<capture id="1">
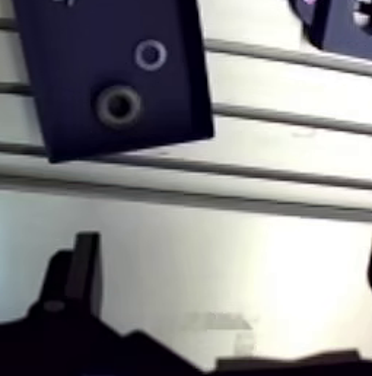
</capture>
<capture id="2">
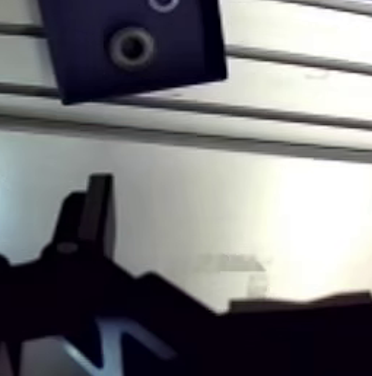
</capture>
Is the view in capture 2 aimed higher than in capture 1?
no
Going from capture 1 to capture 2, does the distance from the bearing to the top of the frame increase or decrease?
decrease
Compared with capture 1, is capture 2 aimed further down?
yes
